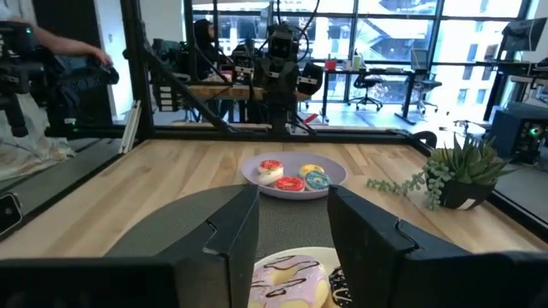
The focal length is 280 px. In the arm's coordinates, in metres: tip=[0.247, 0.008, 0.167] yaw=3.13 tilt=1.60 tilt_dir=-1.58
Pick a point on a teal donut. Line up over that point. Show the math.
Teal donut: at (317, 179)
Going straight down, the gripper lands: below the picture
Error right in the picture ≈ 0.063 m
Error up in the picture ≈ 0.355 m
Picture right, in the arm's axes = (cos(yaw), sin(yaw)) = (cos(3.13), sin(3.13)) = (-1.000, 0.012)
Picture up, in the arm's axes = (-sin(yaw), cos(yaw)) = (-0.012, -1.000)
Move = error right × picture right + error up × picture up = 0.063 × (-1.000, 0.012) + 0.355 × (-0.012, -1.000) = (-0.067, -0.354) m
Goal = tip + move = (0.247, 0.008) + (-0.067, -0.354) = (0.180, -0.346) m
Length of the move = √((-0.067)² + (-0.354)²) = 0.360 m
Lined up before moving (within 0.02 m)? 0.360 ≥ 0.02, so no
